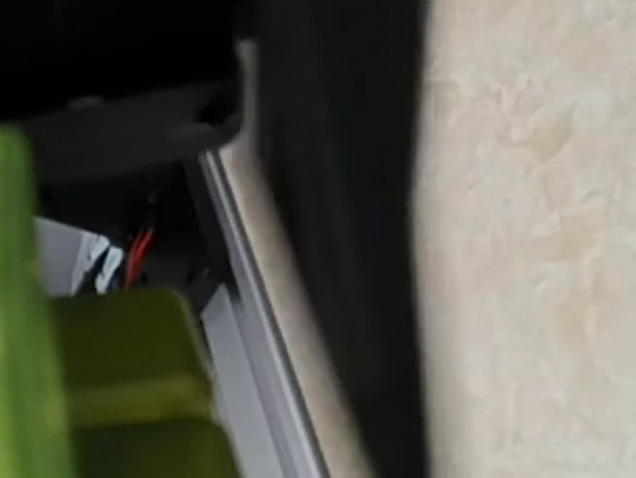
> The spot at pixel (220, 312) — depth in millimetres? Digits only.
483
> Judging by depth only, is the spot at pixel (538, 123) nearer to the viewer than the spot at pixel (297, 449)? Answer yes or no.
Yes
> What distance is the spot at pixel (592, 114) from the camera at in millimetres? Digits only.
320
